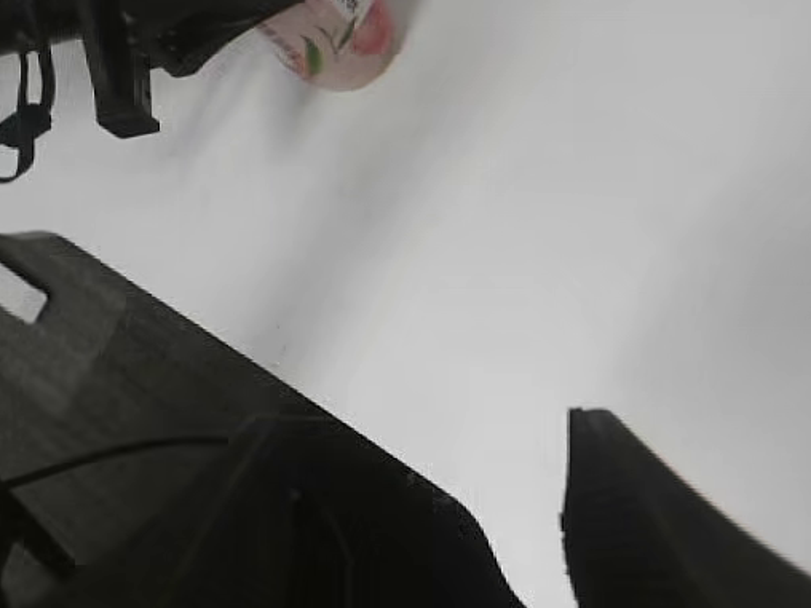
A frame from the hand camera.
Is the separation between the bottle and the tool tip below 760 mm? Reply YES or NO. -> YES
